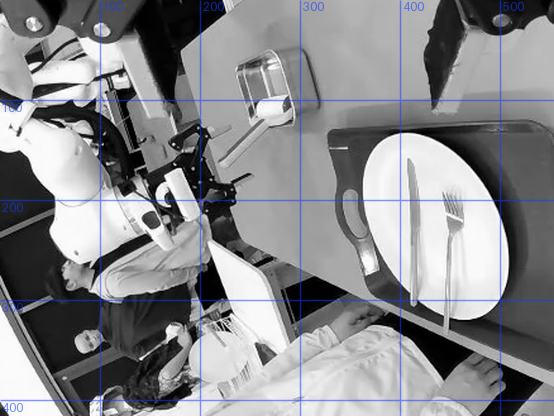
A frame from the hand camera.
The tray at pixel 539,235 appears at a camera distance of 0.43 m.
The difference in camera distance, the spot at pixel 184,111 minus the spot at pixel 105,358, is -1.58 m.
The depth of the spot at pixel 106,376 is 3.80 m.
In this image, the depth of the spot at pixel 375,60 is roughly 0.56 m.
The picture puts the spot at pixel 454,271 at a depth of 0.54 m.
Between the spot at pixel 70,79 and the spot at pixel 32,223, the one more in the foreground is the spot at pixel 70,79.
